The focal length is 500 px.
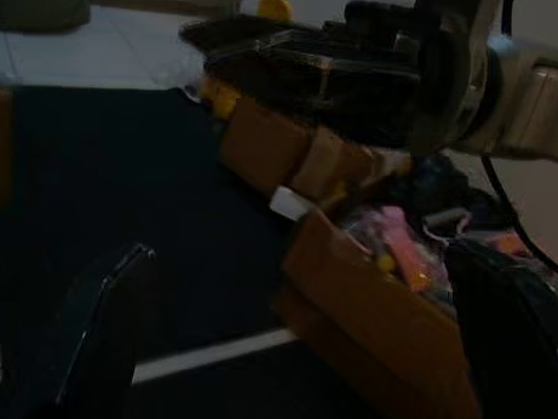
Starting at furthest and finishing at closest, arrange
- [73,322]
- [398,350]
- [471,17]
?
[398,350]
[471,17]
[73,322]

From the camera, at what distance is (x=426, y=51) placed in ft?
0.67

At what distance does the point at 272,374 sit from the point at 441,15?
31.81 inches

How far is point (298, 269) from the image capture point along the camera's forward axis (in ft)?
3.01

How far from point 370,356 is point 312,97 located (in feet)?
2.62

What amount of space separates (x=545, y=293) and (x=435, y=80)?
0.482ft

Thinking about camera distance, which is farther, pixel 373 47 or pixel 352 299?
pixel 352 299

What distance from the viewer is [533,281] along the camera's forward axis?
0.280ft

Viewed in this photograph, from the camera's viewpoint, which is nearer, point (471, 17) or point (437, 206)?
point (471, 17)

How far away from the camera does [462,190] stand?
3.400ft

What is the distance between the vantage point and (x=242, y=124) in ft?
4.06

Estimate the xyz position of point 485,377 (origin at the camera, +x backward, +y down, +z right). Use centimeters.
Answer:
(-9.3, 3.1, 3.8)

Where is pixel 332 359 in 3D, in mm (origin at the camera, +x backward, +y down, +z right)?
(-951, 283, 101)

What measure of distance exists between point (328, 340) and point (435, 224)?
30.2cm

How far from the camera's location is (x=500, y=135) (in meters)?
0.24

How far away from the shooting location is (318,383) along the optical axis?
36.59 inches

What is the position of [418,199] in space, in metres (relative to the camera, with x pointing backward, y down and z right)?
(-1.005, -0.021, 0.280)

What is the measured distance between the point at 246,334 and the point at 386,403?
285mm

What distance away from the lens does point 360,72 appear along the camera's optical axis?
181mm

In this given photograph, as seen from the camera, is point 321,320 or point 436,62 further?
point 321,320

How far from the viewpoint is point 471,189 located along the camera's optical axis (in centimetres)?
106.3

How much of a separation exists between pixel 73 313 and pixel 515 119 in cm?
22.2

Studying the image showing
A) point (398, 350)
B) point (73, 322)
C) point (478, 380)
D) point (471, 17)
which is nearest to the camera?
point (73, 322)
